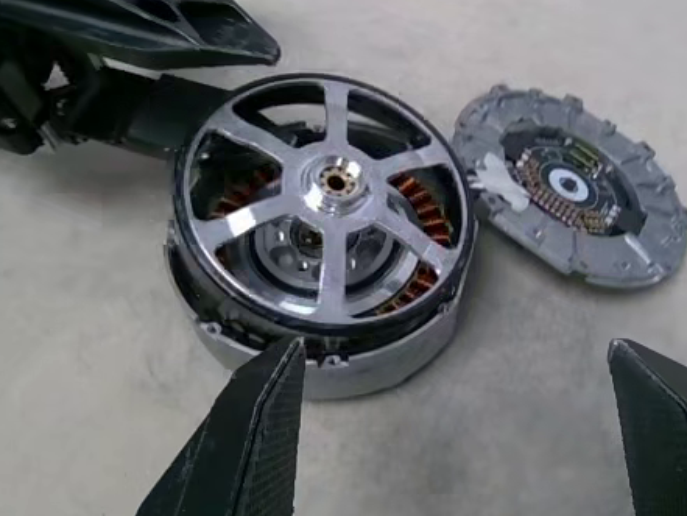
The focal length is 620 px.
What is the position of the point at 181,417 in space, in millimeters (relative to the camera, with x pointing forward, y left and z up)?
(174, 45, -44)

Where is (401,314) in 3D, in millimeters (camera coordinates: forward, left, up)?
(154, -15, -14)

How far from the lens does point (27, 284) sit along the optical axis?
20.1 centimetres

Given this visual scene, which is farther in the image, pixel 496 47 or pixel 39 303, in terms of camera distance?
pixel 496 47

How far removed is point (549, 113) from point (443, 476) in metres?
0.14

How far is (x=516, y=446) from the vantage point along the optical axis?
16.8 cm

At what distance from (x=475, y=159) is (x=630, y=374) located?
10.8 centimetres

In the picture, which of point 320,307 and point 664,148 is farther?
point 664,148

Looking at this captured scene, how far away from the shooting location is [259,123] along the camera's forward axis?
180 mm

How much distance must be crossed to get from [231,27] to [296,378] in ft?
0.29

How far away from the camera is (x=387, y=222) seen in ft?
0.54

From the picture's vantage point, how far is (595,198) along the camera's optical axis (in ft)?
0.67

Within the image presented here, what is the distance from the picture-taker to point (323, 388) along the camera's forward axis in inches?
6.54

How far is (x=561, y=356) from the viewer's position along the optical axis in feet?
0.61

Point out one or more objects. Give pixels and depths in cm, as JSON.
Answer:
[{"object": "lid", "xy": [580, 200], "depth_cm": 20.3}, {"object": "motor housing", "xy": [369, 351], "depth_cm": 15.7}, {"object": "spoked rotor", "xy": [324, 217], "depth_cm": 16.2}]

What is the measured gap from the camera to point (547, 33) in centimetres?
28.2

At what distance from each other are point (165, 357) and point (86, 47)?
0.288 ft
